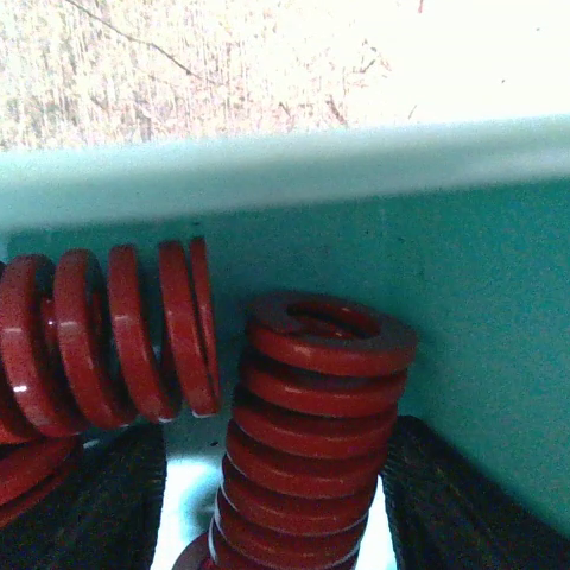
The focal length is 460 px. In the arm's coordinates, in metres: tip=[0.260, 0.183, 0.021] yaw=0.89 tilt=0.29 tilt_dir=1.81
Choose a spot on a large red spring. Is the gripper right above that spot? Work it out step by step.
Large red spring: pixel (328, 359)
Where the gripper would land: (264, 442)
Offset right in the image ~ 0.008 m
Offset up in the image ~ 0.025 m
Image right, in the arm's axes = (cos(yaw), sin(yaw)) = (cos(0.89), sin(0.89)) = (0.629, 0.777)
Image up, in the arm's axes = (-sin(yaw), cos(yaw)) = (-0.777, 0.629)
Move = offset right * image right + offset up * image up = 0.008 * (0.629, 0.777) + 0.025 * (-0.777, 0.629) = (-0.014, 0.022) m
New position = tip + move = (0.260, 0.183) + (-0.014, 0.022) = (0.246, 0.205) m
Distance to move = sqrt((-0.014)**2 + 0.022**2) = 0.026 m
Lined up (within 0.02 m)? 0.026 >= 0.02, so no
